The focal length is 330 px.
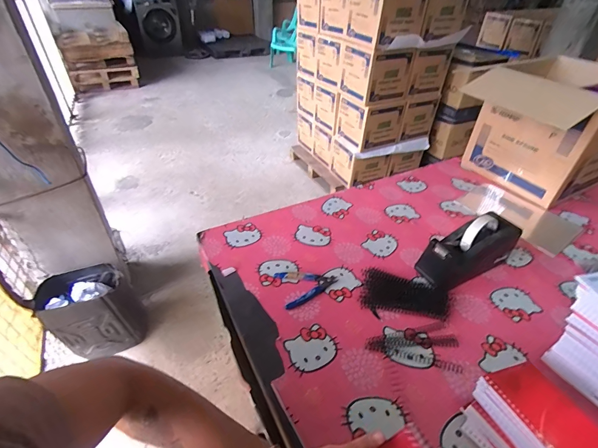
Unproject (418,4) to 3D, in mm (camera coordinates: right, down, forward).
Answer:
(668, -1226, 1837)

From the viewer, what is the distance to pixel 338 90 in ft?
7.37

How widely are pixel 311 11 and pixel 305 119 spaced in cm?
78.5

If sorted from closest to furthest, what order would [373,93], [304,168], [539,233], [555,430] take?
[555,430] → [539,233] → [373,93] → [304,168]

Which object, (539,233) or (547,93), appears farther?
(539,233)

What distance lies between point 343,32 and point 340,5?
0.16 m

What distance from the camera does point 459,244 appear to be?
65.0 cm

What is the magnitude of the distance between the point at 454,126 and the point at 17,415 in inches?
107.89

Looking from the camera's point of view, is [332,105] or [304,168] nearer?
[332,105]

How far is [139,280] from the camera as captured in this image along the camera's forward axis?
179.4cm

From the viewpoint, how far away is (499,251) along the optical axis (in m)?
0.67

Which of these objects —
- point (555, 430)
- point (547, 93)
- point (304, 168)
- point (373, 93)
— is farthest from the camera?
point (304, 168)

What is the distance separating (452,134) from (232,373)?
2236 mm

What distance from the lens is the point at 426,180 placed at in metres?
0.98

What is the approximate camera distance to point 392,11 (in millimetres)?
1786

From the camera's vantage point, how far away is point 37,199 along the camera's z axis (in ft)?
3.94

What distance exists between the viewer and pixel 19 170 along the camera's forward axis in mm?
1124

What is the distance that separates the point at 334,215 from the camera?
84.2 cm

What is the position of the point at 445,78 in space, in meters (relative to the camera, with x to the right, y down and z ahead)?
(1.019, -1.013, 2.282)

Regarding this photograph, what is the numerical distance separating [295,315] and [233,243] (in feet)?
0.78

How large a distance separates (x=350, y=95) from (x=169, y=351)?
1.81 metres

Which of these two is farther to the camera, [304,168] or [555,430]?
[304,168]

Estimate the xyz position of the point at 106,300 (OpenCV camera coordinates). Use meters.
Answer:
(-0.744, 0.295, 1.272)
